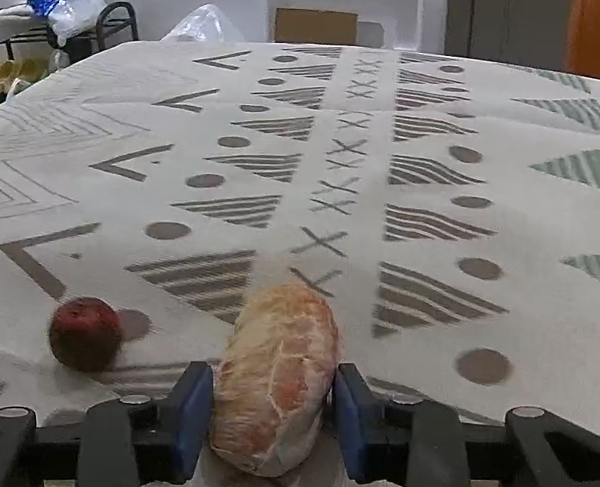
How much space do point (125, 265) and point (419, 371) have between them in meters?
0.118

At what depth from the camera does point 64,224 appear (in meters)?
0.239

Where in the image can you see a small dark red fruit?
(83, 333)

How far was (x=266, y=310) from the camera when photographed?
0.153m

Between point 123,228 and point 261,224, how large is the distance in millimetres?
59

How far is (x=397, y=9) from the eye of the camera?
58.65 inches

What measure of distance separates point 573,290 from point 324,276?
0.098 meters

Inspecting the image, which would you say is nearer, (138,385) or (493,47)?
(138,385)

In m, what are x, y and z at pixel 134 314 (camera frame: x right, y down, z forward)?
(-0.060, 0.026, 0.198)

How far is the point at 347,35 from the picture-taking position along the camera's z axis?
154.3cm

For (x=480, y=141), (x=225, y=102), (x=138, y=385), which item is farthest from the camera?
(x=225, y=102)

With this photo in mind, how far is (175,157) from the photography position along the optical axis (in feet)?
0.947

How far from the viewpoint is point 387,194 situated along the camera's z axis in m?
0.254

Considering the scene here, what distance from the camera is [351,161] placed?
282mm

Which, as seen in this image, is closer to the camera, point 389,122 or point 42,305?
point 42,305

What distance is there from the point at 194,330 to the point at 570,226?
0.550 ft

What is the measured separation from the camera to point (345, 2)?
4.960 ft

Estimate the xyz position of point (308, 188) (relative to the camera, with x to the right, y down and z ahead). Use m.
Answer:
(0.004, -0.025, 0.259)

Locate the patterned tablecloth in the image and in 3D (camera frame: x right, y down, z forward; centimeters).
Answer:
(411,165), at (5.6, -3.9, 27.6)
